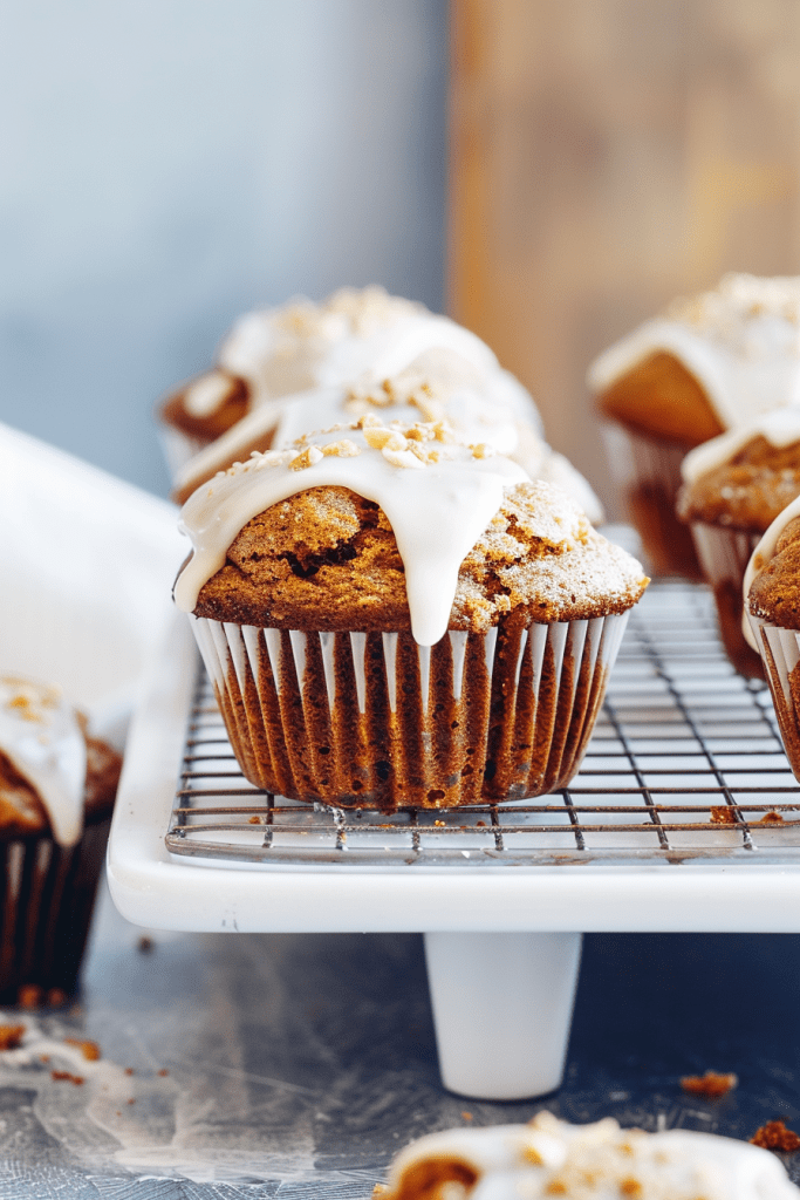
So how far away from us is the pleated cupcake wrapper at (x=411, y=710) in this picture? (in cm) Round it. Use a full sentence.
In camera coordinates, the pleated cupcake wrapper at (x=411, y=710) has a depth of 34 cm.
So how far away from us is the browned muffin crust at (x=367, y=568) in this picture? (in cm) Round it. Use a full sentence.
In camera coordinates, the browned muffin crust at (x=367, y=568) has a depth of 33 cm.
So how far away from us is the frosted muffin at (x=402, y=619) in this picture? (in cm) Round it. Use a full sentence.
In camera coordinates, the frosted muffin at (x=402, y=619) has a depth of 33 cm.
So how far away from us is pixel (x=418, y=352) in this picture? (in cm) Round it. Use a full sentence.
In camera coordinates, pixel (x=418, y=352) has a depth of 49 cm.
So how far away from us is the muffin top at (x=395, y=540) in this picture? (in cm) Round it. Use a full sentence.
In camera coordinates, the muffin top at (x=395, y=540) has a depth of 33 cm.
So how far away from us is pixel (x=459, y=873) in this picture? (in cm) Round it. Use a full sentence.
In camera coordinates, pixel (x=459, y=873) has a depth of 31 cm.
